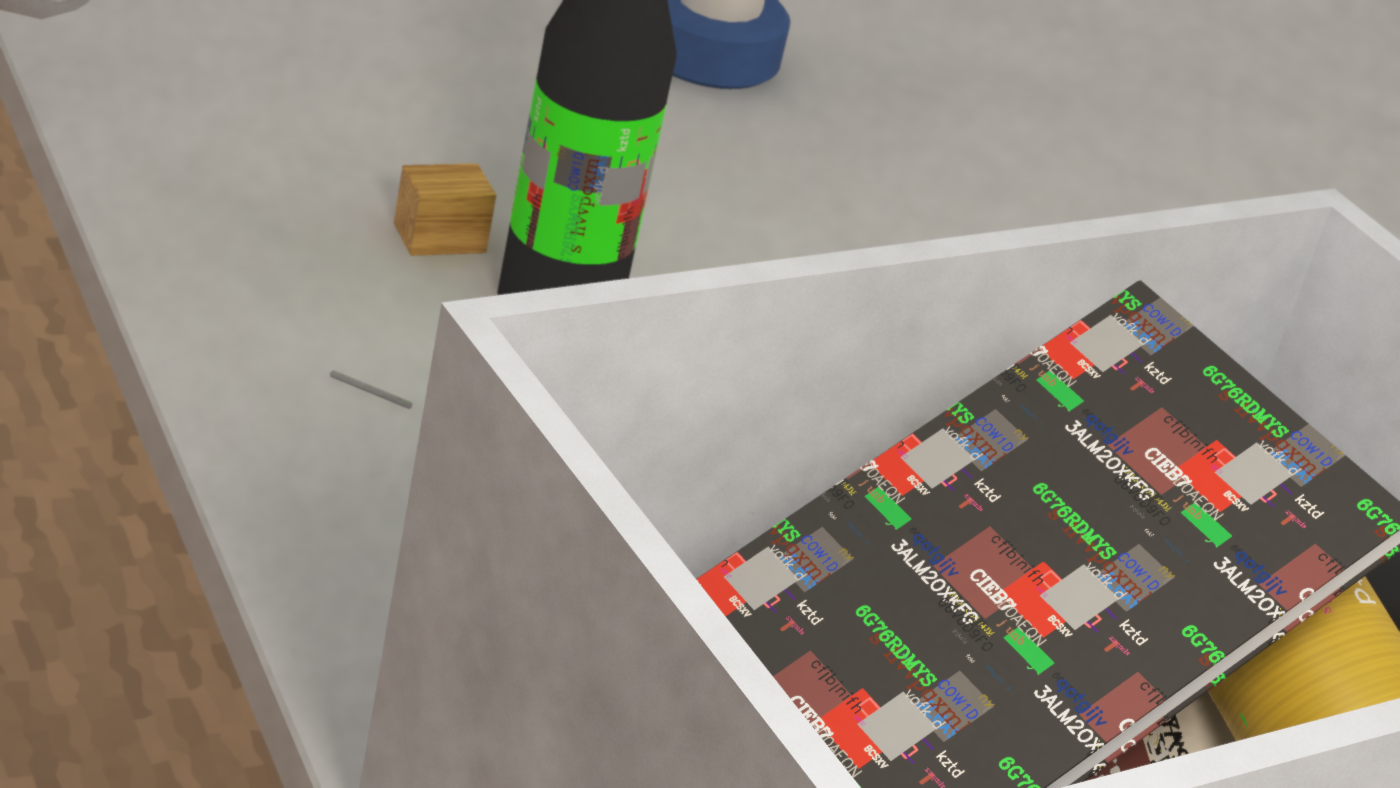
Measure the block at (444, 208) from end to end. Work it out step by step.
Physical size: about 4.8 cm
Edge pixels: (395, 210), (493, 208)
Size in the image = sqrt((493 - 395)^2 + (210 - 208)^2) = 98 px
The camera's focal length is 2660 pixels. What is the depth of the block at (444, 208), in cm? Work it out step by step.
Distance from the camera = focal length * physical size / size in the image = 2660 * 4.8 / 98 = 130.3 cm
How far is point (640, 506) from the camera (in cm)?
91.2
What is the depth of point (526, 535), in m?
0.799
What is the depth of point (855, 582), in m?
0.804
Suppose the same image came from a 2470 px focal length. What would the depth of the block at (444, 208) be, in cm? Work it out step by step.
Distance from the camera = focal length * physical size / size in the image = 2470 * 4.8 / 98 = 121.0 cm
